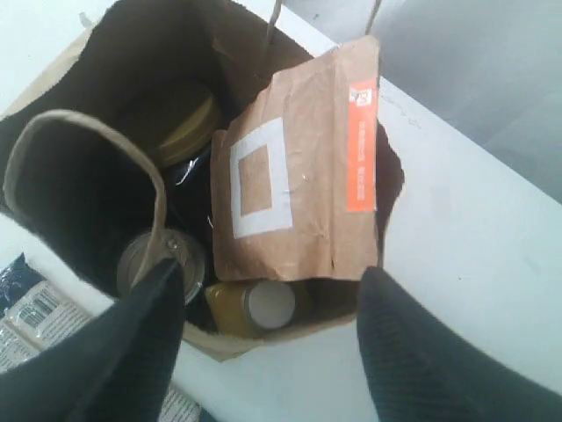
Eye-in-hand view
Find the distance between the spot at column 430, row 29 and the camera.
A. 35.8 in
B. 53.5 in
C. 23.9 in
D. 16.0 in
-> C. 23.9 in
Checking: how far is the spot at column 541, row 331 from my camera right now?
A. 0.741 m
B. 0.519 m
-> B. 0.519 m
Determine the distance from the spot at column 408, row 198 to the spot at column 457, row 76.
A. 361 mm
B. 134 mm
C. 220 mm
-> C. 220 mm
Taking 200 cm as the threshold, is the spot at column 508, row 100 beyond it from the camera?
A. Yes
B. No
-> B. No
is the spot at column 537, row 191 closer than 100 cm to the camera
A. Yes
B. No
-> A. Yes
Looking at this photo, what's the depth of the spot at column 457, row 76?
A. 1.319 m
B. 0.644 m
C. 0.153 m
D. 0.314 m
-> B. 0.644 m
